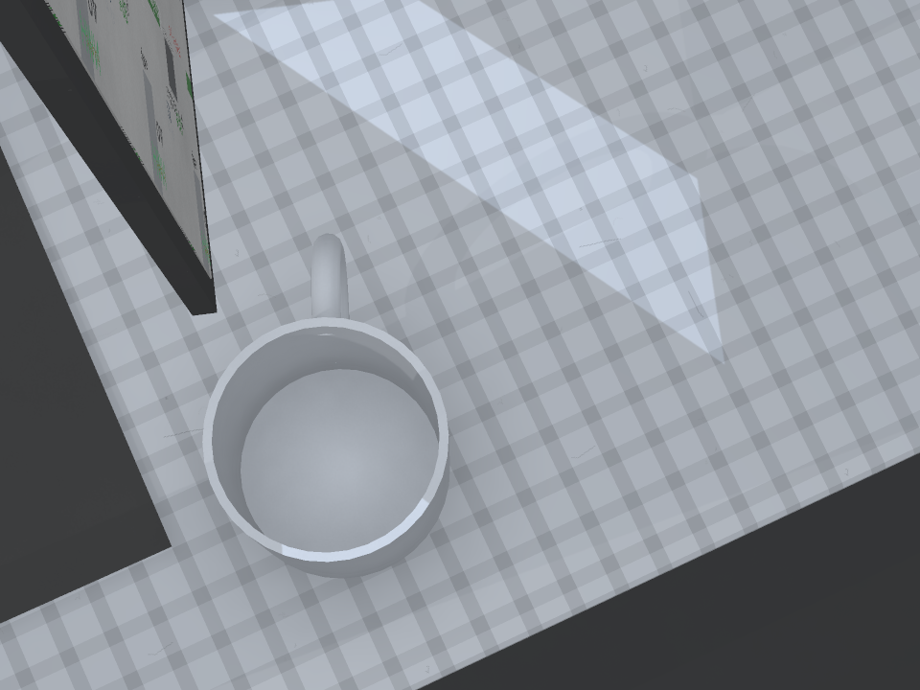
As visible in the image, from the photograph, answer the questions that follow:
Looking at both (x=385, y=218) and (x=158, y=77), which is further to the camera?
(x=385, y=218)

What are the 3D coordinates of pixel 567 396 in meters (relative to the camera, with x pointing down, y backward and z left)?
(0.019, -0.775, -0.040)

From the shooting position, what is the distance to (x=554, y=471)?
0.770 m

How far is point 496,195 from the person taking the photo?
788 mm

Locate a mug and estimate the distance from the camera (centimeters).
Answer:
(329, 438), 76.8 centimeters

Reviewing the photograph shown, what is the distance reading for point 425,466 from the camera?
76.6cm

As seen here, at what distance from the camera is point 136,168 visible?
508mm

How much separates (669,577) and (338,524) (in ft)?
2.533

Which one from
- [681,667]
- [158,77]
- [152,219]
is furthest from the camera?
[681,667]

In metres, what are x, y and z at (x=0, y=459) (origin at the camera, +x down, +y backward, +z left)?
(0.042, -0.769, 0.169)

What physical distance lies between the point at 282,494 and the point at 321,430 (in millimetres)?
27

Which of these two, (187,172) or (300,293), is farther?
(300,293)

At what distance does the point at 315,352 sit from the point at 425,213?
0.085 m

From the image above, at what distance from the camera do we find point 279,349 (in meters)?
0.702

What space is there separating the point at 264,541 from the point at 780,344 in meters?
0.220

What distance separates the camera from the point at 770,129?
31.17 inches

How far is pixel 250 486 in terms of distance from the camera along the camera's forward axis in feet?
2.511

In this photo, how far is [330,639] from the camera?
2.493 feet
